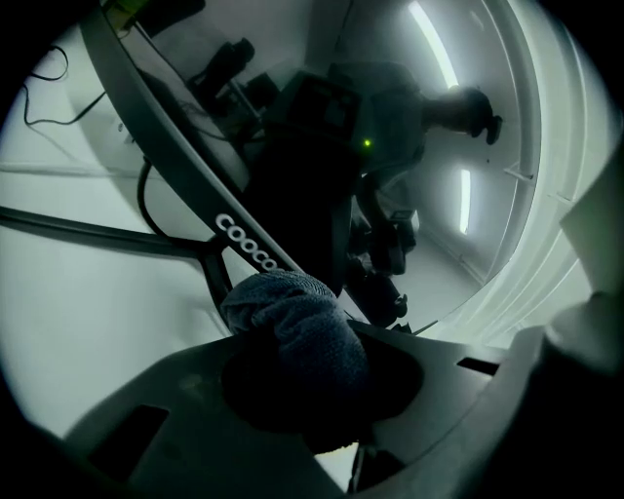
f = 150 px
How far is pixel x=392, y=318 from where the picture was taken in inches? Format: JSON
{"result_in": 44.7}
